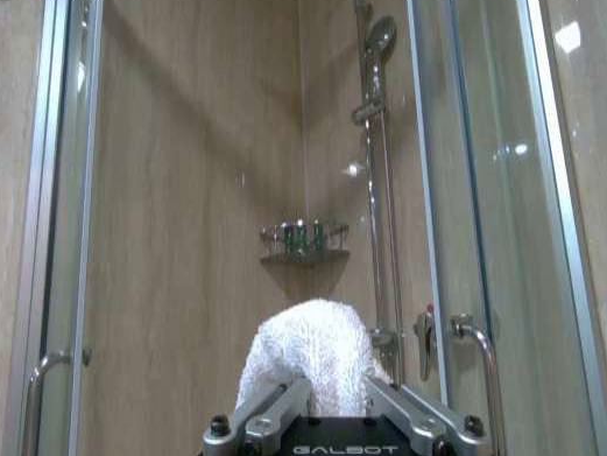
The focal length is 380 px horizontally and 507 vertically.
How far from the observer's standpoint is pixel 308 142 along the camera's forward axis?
1.53 metres

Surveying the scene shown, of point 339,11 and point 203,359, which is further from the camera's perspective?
point 339,11

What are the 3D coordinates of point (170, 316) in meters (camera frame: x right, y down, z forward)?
(-0.383, 0.192, 1.103)

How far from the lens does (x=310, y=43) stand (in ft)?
5.16

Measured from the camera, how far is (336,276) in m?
1.34

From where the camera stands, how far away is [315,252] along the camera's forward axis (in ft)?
4.34

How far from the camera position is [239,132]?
1.37 m

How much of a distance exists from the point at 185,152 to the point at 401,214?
693mm

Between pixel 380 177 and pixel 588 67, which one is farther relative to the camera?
pixel 380 177

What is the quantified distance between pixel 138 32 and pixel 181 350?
74.5 cm

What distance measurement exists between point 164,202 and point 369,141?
0.66m

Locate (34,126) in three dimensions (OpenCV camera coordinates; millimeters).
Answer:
(-683, -192, 987)

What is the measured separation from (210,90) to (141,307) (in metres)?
0.60

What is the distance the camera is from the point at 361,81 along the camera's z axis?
127.9cm

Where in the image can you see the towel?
(310, 352)

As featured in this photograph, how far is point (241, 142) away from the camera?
1.37 m

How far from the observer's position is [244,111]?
1.40 m

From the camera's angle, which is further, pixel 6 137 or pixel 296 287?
pixel 296 287
